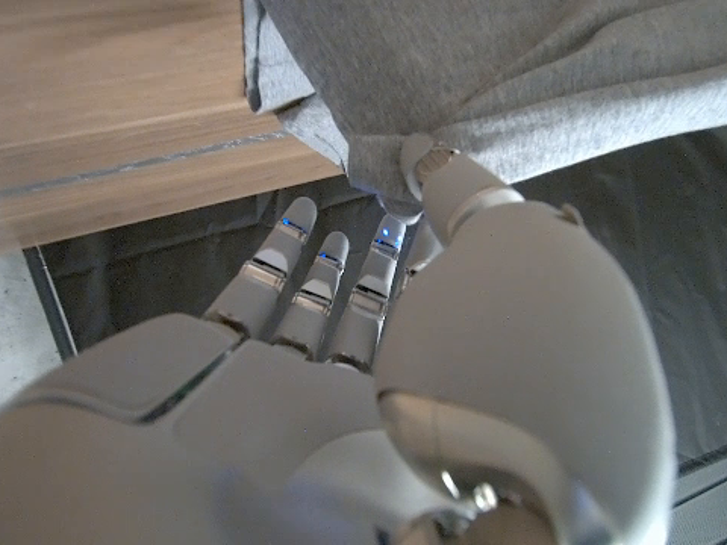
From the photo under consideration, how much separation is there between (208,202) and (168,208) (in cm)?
5.9

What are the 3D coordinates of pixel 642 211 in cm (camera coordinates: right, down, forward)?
(65.0, -13.1, 76.2)

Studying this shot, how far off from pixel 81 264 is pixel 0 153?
1.254 ft

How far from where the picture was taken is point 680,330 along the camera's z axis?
2.527 ft

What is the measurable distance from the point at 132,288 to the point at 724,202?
1.316 metres

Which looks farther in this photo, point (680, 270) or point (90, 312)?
point (680, 270)

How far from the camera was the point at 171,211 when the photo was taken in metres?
0.583

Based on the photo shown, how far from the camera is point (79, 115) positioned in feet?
0.832

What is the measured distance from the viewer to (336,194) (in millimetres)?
643

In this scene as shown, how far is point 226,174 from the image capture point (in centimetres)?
47.3

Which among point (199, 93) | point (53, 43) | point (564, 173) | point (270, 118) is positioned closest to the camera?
point (53, 43)

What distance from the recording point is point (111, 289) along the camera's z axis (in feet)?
1.968

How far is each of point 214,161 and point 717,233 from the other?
1.107 m

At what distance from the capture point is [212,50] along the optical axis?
22.0 cm

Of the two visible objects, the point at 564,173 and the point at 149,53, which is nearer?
the point at 149,53

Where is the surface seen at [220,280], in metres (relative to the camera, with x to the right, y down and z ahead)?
(-0.260, 0.015, 0.621)

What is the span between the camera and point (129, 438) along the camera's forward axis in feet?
0.169

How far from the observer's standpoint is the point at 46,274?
58.6 cm

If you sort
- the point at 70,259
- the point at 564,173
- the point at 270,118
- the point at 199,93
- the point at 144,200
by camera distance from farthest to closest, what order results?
the point at 564,173 > the point at 70,259 > the point at 144,200 > the point at 270,118 > the point at 199,93

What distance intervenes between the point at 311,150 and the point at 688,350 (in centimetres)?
95.8

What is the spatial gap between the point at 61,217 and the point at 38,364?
0.300 meters

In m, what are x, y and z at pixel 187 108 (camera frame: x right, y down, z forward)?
(-0.142, -0.123, 0.280)

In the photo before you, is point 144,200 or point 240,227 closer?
point 144,200
